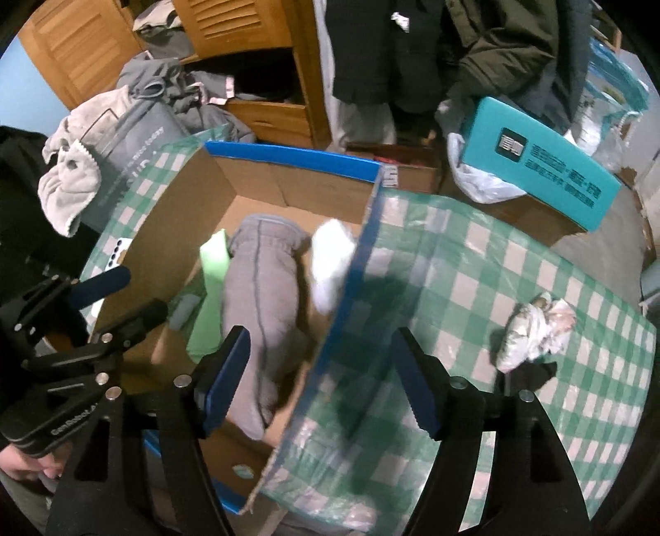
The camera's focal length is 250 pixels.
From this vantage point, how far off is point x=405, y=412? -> 213 millimeters.
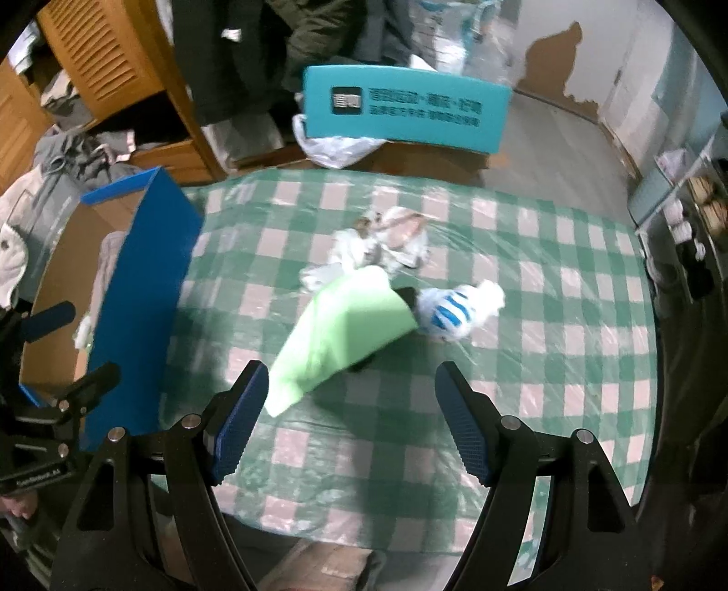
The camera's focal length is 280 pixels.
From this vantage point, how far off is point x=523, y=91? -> 1015 millimeters.
